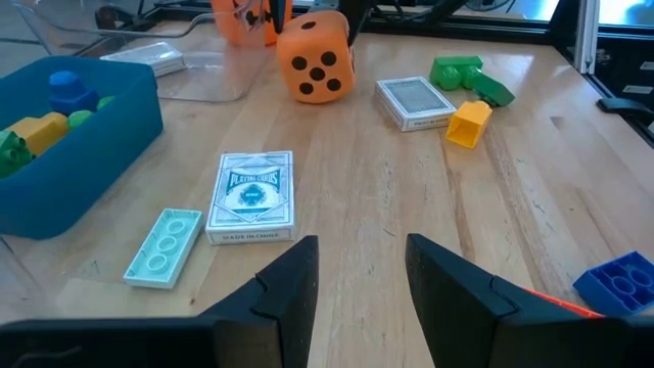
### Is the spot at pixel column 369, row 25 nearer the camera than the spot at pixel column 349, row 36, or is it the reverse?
The spot at pixel column 349, row 36, I think.

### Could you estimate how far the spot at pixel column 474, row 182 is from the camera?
31.4 centimetres, roughly.

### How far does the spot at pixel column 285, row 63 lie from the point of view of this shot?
About 37.7 centimetres from the camera.

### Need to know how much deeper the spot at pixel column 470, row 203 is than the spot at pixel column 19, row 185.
by 8.0 centimetres

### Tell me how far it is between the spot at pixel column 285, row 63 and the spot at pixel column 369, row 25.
Roughly 29.3 centimetres.

